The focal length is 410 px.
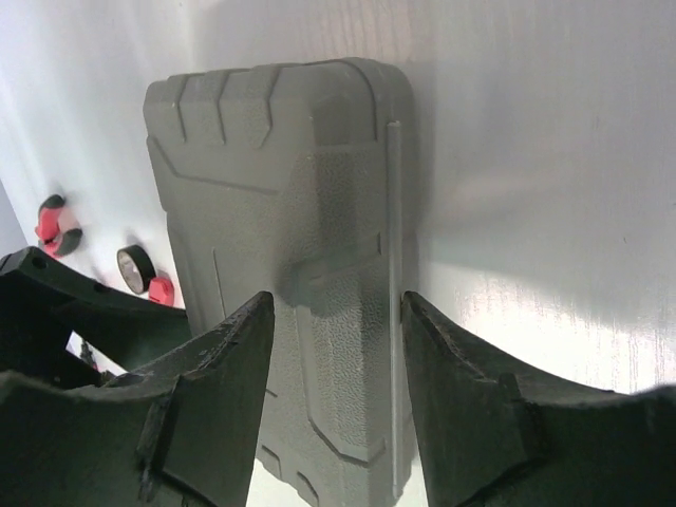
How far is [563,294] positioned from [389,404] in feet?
0.236

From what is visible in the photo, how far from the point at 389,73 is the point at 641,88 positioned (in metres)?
0.067

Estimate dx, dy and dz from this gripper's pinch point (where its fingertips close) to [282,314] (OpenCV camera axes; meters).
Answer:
(-0.020, 0.006, 0.008)

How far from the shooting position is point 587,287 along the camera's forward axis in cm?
12.7

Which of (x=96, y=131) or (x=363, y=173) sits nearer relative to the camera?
(x=363, y=173)

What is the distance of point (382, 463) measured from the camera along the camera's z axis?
0.533 ft

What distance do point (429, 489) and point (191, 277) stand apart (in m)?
0.142

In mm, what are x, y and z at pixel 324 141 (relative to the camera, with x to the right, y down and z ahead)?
(-5, -31, 115)

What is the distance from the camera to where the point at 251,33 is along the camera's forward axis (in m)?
0.183

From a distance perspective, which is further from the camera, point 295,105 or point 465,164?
point 465,164

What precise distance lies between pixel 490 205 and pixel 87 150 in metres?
0.354

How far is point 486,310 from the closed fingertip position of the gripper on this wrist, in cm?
5.6

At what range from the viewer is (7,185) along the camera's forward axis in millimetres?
595

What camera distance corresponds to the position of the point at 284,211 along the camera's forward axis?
0.443ft

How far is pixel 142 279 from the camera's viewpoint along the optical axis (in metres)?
0.341

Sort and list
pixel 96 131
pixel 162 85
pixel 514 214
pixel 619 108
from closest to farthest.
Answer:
pixel 619 108 → pixel 514 214 → pixel 162 85 → pixel 96 131

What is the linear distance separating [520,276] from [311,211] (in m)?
0.074

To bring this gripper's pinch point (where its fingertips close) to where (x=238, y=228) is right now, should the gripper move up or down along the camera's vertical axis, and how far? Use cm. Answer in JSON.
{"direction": "up", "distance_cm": 2.6}

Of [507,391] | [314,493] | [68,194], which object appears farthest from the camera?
[68,194]

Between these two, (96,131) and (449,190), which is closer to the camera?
(449,190)

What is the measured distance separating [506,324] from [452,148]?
0.217 ft

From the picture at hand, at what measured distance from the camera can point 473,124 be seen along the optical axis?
13.3 centimetres

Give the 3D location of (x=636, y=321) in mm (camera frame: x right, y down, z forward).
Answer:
(88, 20, 121)

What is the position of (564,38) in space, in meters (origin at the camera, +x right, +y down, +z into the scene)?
(0.060, -0.058, 0.110)

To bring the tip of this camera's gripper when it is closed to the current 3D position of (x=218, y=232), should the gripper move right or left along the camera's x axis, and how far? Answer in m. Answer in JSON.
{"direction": "left", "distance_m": 0.048}

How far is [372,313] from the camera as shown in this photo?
0.137 metres

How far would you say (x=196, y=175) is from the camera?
0.535 feet
